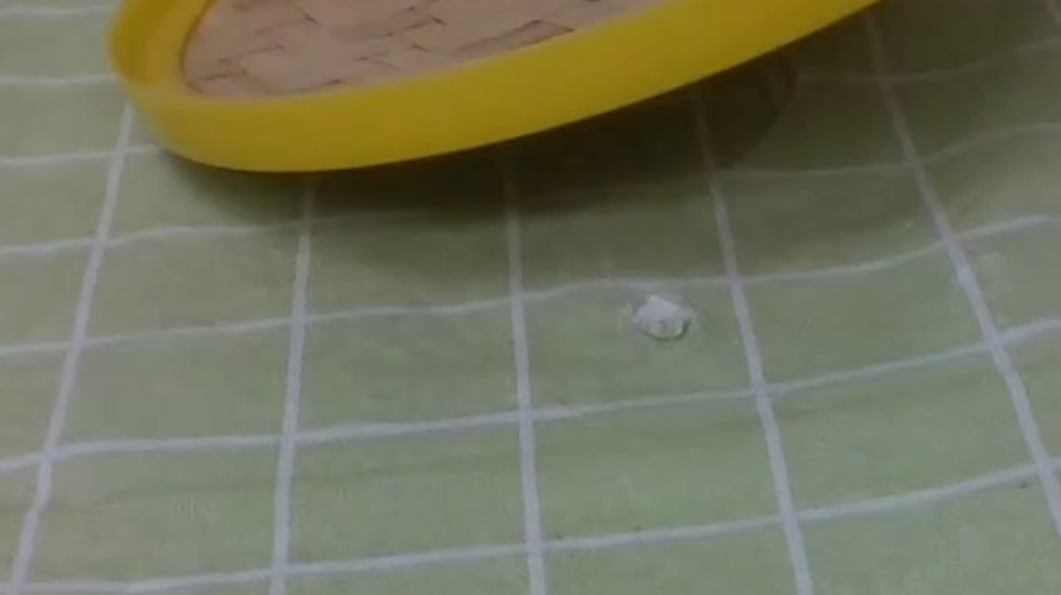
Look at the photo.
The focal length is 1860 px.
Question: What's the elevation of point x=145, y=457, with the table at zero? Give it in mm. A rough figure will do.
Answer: 0

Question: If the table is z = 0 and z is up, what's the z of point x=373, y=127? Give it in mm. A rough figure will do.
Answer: 46

